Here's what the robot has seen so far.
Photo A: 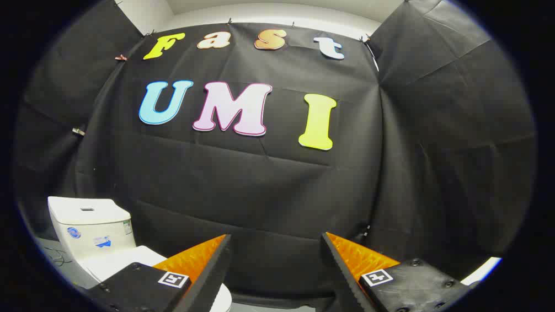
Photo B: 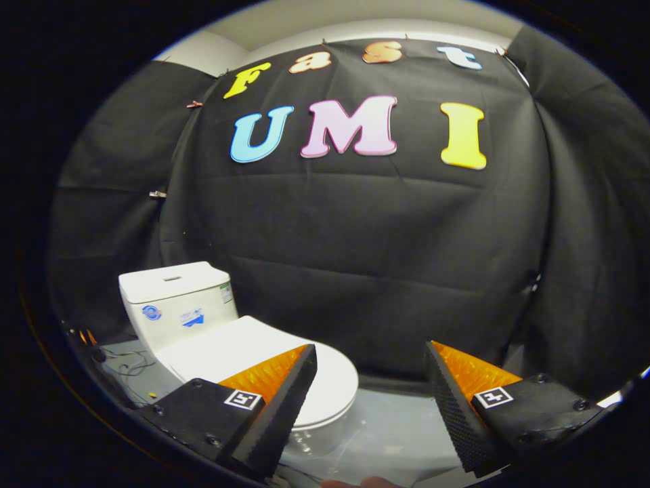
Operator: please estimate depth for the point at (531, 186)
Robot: 51.3 cm.
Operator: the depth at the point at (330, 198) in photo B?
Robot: 79.4 cm.
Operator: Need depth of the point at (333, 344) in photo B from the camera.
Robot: 82.7 cm.
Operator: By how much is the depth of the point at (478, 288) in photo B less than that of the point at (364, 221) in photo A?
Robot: 16.0 cm.
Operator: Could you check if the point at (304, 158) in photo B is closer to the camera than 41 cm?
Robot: No.
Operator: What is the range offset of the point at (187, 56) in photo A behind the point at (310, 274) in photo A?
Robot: 25.1 cm.
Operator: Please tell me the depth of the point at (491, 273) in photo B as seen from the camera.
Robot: 59.7 cm.
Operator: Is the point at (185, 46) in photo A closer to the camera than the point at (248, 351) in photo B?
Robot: No.
